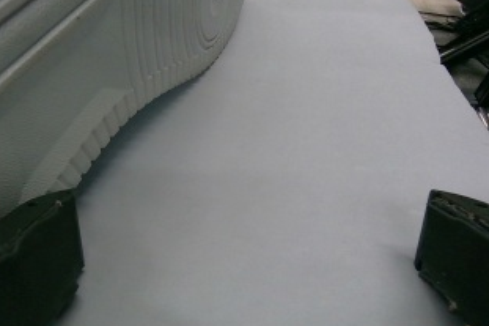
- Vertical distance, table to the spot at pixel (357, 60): 0.0 inches
